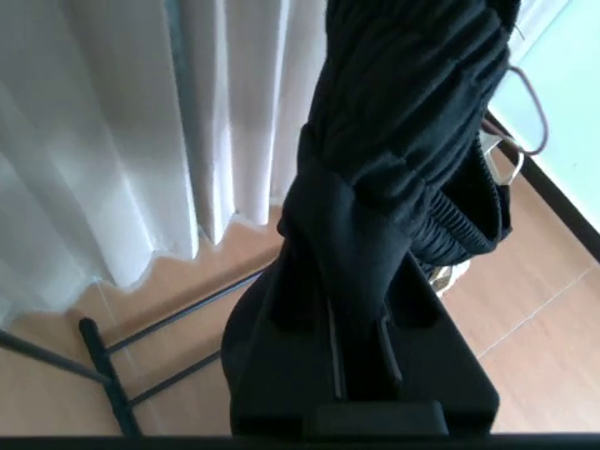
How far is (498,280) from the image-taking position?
1481 millimetres

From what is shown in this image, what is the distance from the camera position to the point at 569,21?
1365mm

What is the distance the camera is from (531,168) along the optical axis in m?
1.715

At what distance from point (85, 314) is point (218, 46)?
3.069ft

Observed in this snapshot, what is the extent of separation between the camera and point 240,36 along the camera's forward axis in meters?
0.747

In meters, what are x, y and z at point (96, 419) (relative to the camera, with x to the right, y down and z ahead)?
(-0.554, 0.531, 1.117)

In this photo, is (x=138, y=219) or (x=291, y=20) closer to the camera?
(x=291, y=20)

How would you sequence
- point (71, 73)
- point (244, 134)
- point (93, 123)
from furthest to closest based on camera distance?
point (244, 134) → point (93, 123) → point (71, 73)

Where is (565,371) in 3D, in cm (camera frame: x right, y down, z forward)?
(90.0, 49.7, 134.6)

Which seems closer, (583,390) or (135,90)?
(135,90)

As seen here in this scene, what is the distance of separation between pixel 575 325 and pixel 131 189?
1.537 meters

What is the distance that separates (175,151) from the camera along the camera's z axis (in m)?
0.867

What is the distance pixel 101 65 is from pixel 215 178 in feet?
1.284

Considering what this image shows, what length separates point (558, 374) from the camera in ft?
4.387

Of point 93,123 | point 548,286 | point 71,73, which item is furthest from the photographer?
point 548,286

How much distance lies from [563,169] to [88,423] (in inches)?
73.32

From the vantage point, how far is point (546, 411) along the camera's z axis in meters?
1.273

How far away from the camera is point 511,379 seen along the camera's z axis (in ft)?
4.303

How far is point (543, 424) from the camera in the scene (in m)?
1.246

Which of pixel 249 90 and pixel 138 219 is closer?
pixel 249 90

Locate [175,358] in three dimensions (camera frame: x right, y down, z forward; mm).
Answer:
(-367, 394, 1211)

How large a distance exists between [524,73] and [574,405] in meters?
1.229

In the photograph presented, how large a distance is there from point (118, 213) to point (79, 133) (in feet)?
0.959
